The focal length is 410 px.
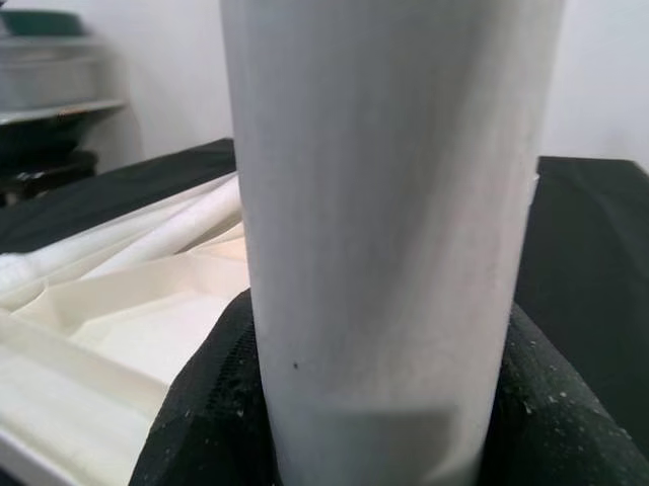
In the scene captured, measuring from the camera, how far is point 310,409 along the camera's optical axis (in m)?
0.06

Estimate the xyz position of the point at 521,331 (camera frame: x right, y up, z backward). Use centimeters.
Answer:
(3.1, -1.5, -6.6)

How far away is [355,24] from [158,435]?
2.32 inches

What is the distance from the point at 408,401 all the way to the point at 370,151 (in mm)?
33

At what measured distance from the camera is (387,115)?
51 mm

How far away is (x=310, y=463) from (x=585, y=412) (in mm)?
39

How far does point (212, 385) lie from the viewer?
6.0 cm

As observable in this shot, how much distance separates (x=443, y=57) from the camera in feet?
0.16

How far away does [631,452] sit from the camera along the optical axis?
0.05 m

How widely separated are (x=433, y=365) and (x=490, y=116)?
33mm

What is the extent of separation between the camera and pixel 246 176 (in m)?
0.06

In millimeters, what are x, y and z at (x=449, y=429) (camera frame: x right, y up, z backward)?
(17, -26, -56)

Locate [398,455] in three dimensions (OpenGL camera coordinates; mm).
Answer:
(10, -30, -56)

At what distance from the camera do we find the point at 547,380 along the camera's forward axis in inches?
2.30

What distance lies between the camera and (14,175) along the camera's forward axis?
0.81m

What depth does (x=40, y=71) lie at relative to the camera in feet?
2.72
